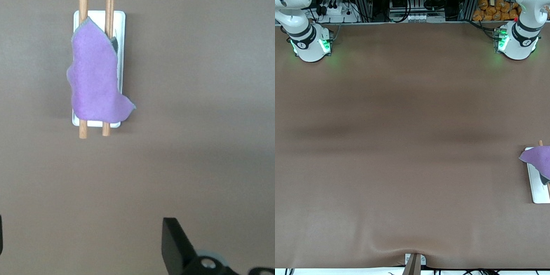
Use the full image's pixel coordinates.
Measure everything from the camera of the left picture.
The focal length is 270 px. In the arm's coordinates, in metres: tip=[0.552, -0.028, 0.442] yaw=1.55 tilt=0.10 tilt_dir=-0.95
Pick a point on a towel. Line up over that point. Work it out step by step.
Towel: at (95, 73)
Going straight down, the gripper lands at: (112, 128)
Offset right in the image ≈ -0.023 m
Offset up in the image ≈ 0.110 m
Image right, in the arm's axes = (cos(yaw), sin(yaw)) = (cos(1.55), sin(1.55)) = (0.021, 1.000)
Image up, in the arm's axes = (-sin(yaw), cos(yaw)) = (-1.000, 0.021)
Move = offset right × image right + offset up × image up = -0.023 × (0.021, 1.000) + 0.110 × (-1.000, 0.021) = (-0.110, -0.021) m
Goal = tip + move = (0.552, -0.028) + (-0.110, -0.021) = (0.442, -0.049) m
Length of the move = √((-0.110)² + (-0.021)²) = 0.112 m
Lined up already (within 0.02 m)? 0.112 ≥ 0.02, so no
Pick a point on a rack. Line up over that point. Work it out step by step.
Rack: at (82, 130)
Going straight down, the gripper lands at: (112, 128)
Offset right in the image ≈ -0.047 m
Offset up in the image ≈ 0.013 m
Image right, in the arm's axes = (cos(yaw), sin(yaw)) = (cos(1.55), sin(1.55)) = (0.021, 1.000)
Image up, in the arm's axes = (-sin(yaw), cos(yaw)) = (-1.000, 0.021)
Move = offset right × image right + offset up × image up = -0.047 × (0.021, 1.000) + 0.013 × (-1.000, 0.021) = (-0.014, -0.047) m
Goal = tip + move = (0.552, -0.028) + (-0.014, -0.047) = (0.538, -0.075) m
Length of the move = √((-0.014)² + (-0.047)²) = 0.049 m
Lined up already (within 0.02 m)? 0.049 ≥ 0.02, so no
